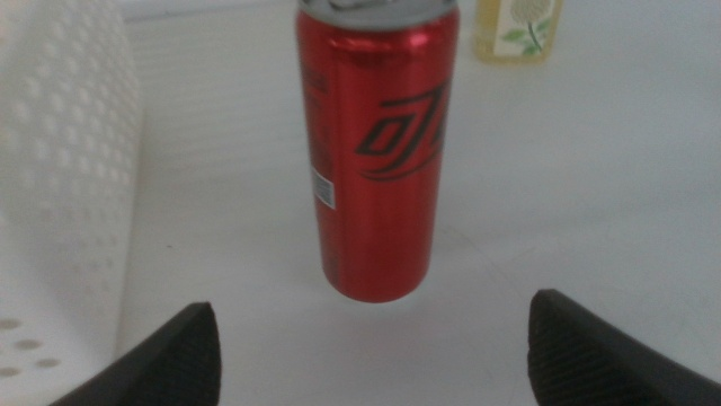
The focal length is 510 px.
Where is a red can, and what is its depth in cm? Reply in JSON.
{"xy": [377, 147], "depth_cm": 17.8}
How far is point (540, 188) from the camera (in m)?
0.303
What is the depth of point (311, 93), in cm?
17.4
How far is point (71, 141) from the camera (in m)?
0.216
